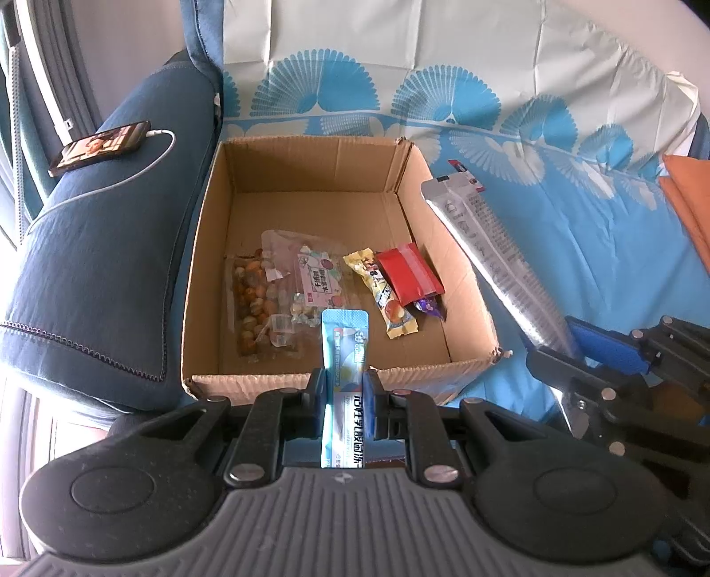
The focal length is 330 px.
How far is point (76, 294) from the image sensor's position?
241 millimetres

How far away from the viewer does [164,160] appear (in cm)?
38.3

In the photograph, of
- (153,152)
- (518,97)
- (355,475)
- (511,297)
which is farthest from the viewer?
(518,97)

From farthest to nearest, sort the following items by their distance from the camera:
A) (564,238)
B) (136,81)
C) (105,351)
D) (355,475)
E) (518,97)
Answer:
(136,81) → (518,97) → (564,238) → (105,351) → (355,475)

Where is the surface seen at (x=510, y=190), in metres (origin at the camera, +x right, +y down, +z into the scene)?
(0.345, -0.222, 0.610)

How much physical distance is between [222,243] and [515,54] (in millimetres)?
767

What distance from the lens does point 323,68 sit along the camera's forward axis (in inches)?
22.61

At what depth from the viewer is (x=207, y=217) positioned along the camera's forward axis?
0.345 metres

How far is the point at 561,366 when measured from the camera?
0.423ft

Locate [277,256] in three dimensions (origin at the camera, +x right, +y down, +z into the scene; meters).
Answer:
(-0.081, -0.047, 0.384)

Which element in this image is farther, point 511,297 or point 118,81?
point 118,81

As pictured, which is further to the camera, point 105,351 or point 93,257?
point 93,257

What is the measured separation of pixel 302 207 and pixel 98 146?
1.077 feet

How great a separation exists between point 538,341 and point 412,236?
35.2 cm

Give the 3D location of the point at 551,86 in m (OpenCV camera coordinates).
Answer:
(0.522, -0.534, 0.595)

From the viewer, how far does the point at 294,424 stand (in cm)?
9.7

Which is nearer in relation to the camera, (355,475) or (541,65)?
(355,475)

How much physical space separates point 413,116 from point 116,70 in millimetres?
852

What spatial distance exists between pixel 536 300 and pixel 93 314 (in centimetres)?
35.4

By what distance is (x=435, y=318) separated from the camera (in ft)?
1.328

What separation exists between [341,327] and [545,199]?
67.1 cm

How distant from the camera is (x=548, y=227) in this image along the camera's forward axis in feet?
1.866

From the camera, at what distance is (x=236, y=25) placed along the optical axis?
1.549 feet
